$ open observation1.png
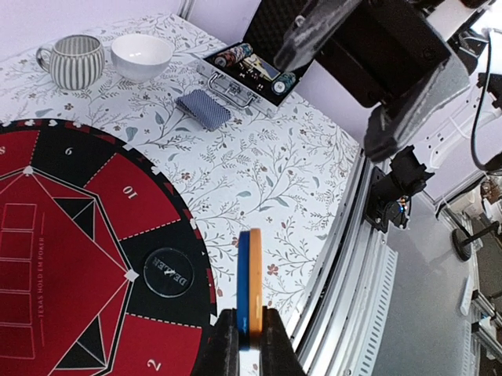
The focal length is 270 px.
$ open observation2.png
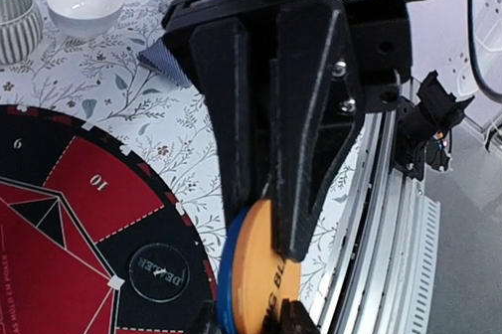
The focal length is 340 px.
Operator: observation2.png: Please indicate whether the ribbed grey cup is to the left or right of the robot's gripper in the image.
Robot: Left.
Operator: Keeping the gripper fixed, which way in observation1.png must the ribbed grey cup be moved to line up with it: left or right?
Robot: Right.
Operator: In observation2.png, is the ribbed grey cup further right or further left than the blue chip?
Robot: Left.
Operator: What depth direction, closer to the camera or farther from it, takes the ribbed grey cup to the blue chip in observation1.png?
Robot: Closer.
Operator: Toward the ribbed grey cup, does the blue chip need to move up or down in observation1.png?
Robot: Up.
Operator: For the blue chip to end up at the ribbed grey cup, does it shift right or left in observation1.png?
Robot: Left.
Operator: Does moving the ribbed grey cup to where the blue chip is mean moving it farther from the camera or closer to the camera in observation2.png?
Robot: Closer.
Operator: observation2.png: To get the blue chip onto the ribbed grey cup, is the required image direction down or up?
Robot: Up.
